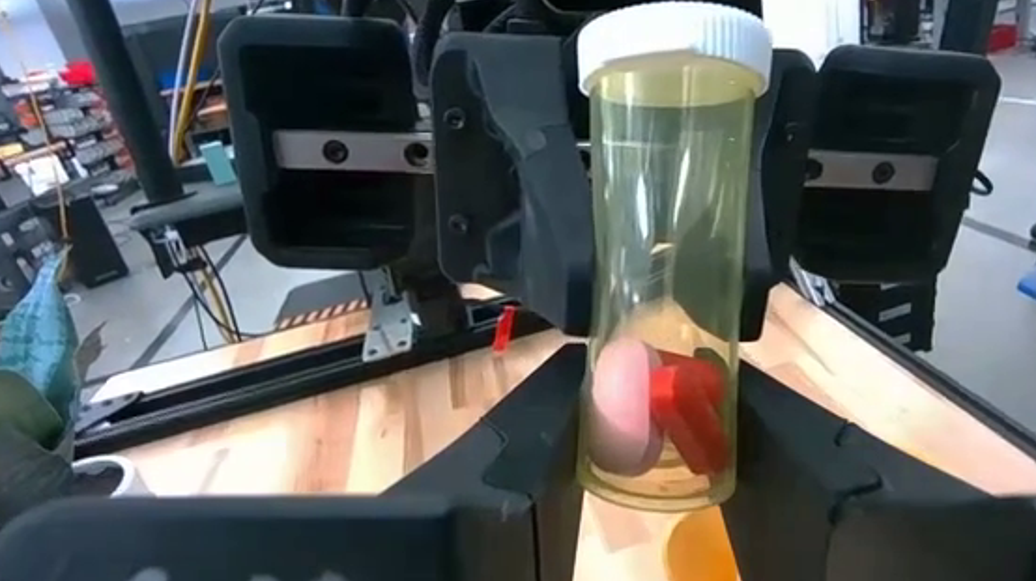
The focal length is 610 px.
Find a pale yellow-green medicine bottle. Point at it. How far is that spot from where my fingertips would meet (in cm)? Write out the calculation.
Where the fingertips would meet: pixel (647, 371), depth ≈ 11.0 cm
Pale yellow-green medicine bottle: pixel (674, 56), depth ≈ 7.7 cm
Ahead = object depth - fingertip depth = 7.7 - 11.0 = -3.3 cm
Right of the fingertips ≈ 0.0 cm
Down from the fingertips ≈ -4.5 cm
Distance = sqrt(ahead^2 + right^2 + down^2) = sqrt((-3.3)^2 + 0.0^2 + (-4.5)^2) = 5.6 cm
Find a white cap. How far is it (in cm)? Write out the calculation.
Position in the image: (704, 28)
Opposite edges: (578, 46), (771, 49)
Size in pixels = sqrt((771 - 578)^2 + (49 - 46)^2) = 193 px
Actual size ≈ 2.6 cm
Depth = focal length * actual size / size in pixels = 610 * 2.6 / 193 = 8.2 cm
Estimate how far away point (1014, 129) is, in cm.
348.1
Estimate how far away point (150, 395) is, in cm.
61.5
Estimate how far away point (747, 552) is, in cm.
8.2
